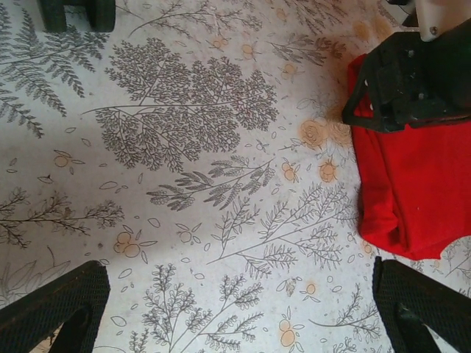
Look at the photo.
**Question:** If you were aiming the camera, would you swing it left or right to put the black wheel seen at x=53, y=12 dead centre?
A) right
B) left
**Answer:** B

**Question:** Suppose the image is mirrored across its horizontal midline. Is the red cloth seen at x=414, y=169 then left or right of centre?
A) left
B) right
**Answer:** B

